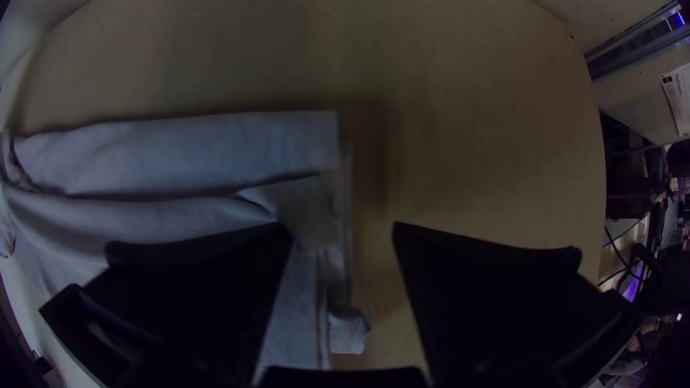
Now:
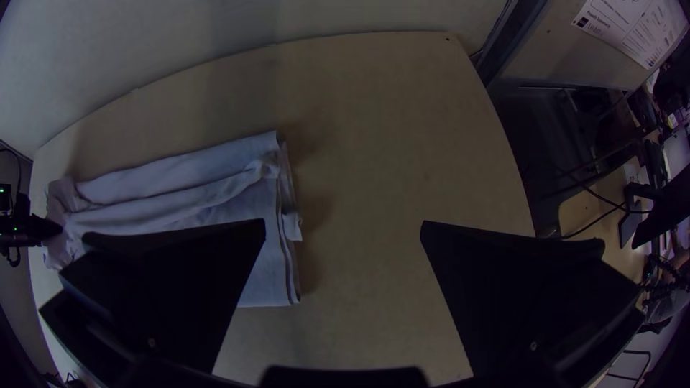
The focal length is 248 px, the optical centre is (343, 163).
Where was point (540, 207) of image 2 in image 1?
hidden
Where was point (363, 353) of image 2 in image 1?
out of view
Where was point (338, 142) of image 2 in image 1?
[456, 165]
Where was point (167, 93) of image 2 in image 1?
[131, 0]
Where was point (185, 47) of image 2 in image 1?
out of view
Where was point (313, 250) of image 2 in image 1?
[370, 355]
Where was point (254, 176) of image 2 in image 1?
[269, 214]
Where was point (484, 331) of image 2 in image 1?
on the gripper
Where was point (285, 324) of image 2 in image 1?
out of view
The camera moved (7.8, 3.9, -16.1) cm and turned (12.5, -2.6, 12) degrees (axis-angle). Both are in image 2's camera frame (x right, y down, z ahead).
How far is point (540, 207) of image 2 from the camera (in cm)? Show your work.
In image 1: hidden, so can't triangulate
Depth by eye ≈ 112.9 cm
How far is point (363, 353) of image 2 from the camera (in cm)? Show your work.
In image 1: out of view, so can't triangulate
Depth by eye ≈ 20.9 cm
